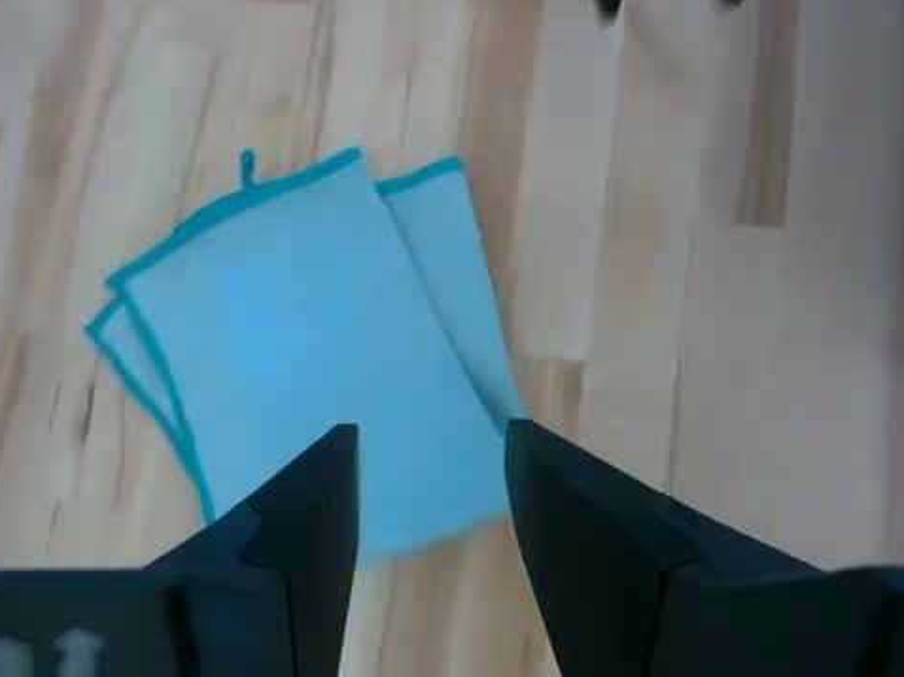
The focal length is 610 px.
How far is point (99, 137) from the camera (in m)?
0.36
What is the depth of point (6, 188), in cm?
36.1
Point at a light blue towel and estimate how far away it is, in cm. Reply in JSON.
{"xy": [273, 309], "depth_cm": 32.7}
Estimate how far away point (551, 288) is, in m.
0.31
